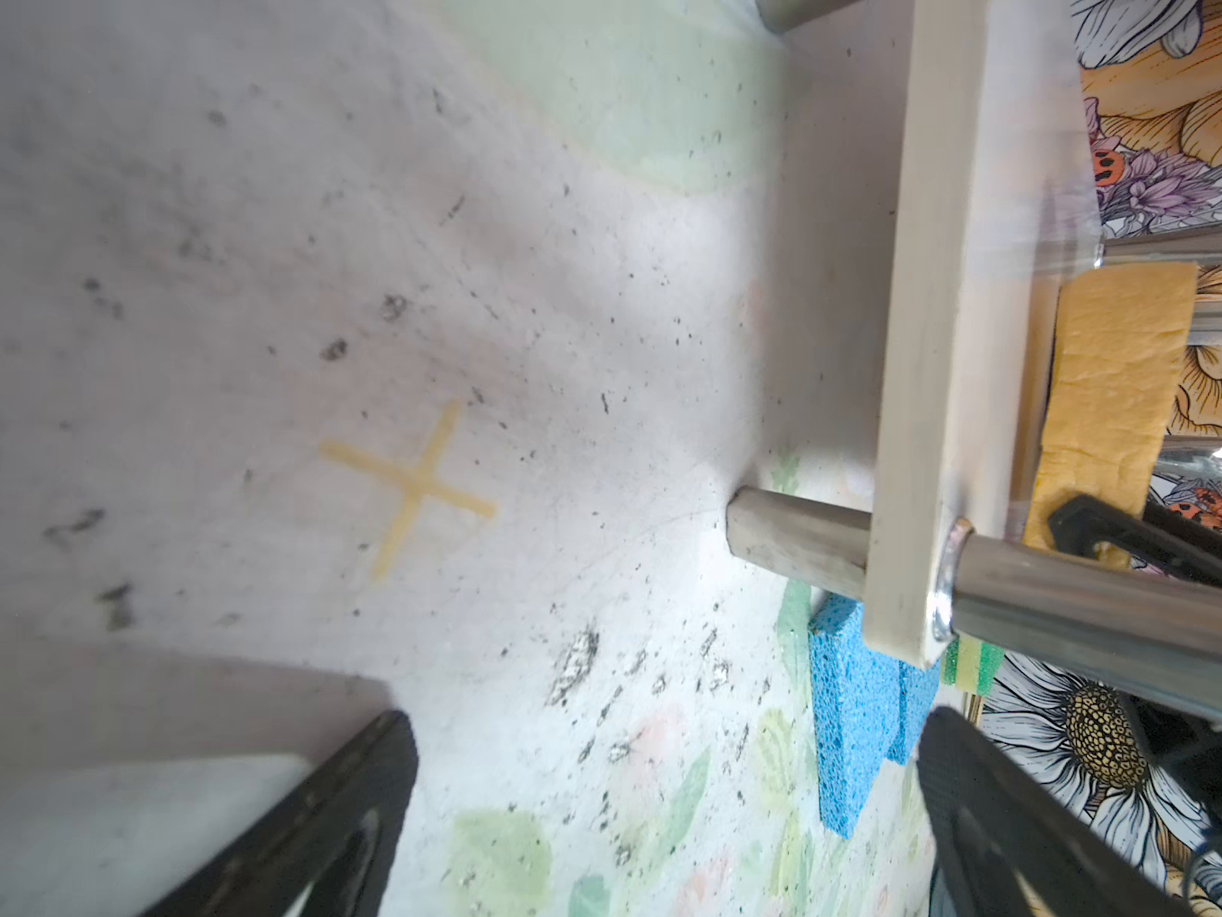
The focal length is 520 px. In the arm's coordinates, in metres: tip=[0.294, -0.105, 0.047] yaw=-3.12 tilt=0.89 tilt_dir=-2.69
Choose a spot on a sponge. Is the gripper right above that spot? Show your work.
Sponge: at (871, 692)
Going straight down, the gripper lands at: (539, 666)
Gap right in the picture ~ 0.189 m
Gap up in the picture ~ -0.090 m
Picture right, in the arm's axes = (cos(yaw), sin(yaw)) = (cos(-3.12), sin(-3.12)) = (-1.000, -0.022)
Picture up, in the arm's axes = (-sin(yaw), cos(yaw)) = (0.022, -1.000)
Move = gap right * picture right + gap up * picture up = 0.189 * (-1.000, -0.022) + (-0.090) * (0.022, -1.000) = (-0.191, 0.086) m
Target = tip + move = (0.294, -0.105) + (-0.191, 0.086) = (0.103, -0.019) m
Length of the move = sqrt((-0.191)**2 + 0.086**2) = 0.209 m
Lined up (within 0.02 m)? 0.209 >= 0.02, so no
